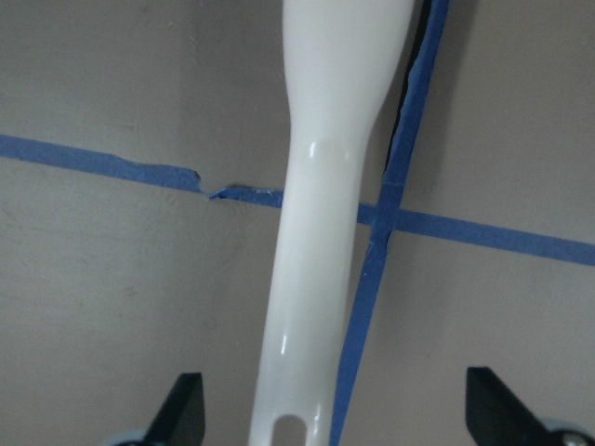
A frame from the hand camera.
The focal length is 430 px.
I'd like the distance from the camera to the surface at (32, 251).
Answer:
20.3 cm
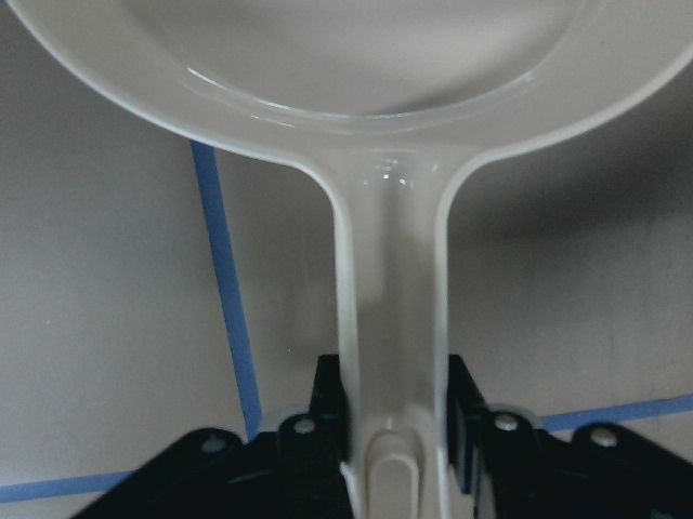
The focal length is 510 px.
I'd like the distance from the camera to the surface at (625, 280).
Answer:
25.4 cm
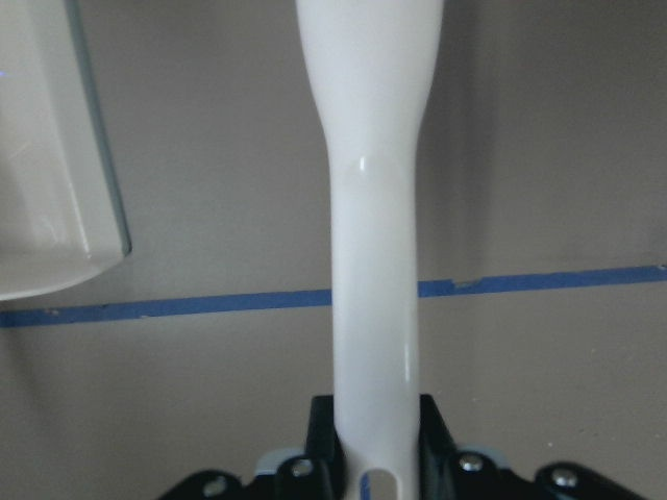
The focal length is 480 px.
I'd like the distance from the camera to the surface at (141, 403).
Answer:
28.9 cm
